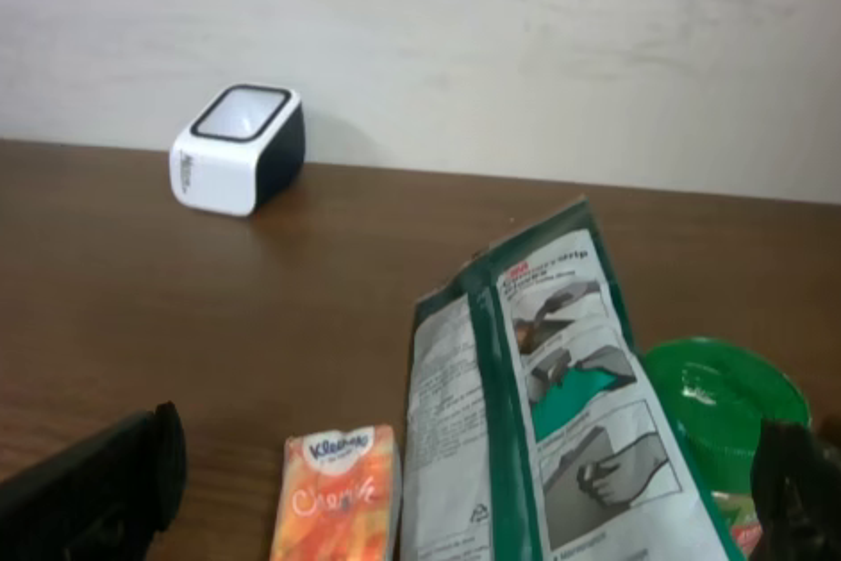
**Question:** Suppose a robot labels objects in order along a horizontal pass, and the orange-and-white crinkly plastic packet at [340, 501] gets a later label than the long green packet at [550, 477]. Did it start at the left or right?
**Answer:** Right

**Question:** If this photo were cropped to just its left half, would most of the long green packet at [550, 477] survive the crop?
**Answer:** No

